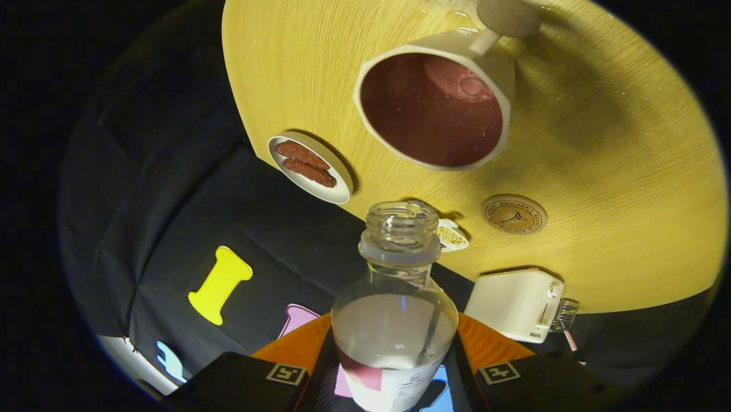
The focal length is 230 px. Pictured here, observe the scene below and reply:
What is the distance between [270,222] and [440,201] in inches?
22.20

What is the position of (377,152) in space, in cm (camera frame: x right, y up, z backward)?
(1.5, 9.0, -32.9)

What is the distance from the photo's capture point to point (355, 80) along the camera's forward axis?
228mm

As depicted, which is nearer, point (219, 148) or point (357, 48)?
point (357, 48)

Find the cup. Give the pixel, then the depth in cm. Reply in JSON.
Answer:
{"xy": [436, 108], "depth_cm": 16.3}

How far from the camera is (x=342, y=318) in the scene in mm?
92

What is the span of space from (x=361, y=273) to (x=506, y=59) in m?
0.65

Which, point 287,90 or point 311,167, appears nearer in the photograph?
point 287,90

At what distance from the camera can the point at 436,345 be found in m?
0.08

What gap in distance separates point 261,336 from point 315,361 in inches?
27.60

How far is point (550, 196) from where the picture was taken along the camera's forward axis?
209mm

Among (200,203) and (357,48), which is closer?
(357,48)

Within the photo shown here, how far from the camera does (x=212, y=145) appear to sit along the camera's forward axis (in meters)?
0.75

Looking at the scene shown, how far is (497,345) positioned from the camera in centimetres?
7.1

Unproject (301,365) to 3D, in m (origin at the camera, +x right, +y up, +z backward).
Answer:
(-0.029, -0.073, -0.070)

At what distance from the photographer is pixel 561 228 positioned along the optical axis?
235 mm

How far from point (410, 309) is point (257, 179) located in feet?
2.68

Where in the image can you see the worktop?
(617, 190)

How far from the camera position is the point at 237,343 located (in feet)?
1.80
